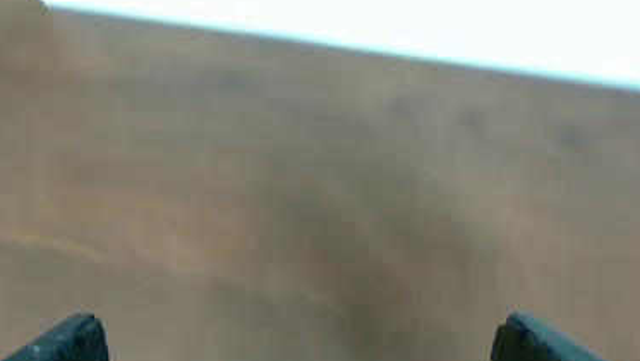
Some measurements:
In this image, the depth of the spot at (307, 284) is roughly 54.4 cm.
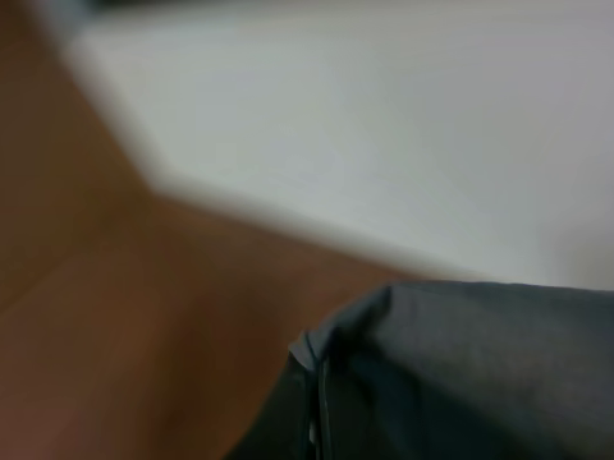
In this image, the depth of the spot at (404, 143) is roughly 46.8 cm.
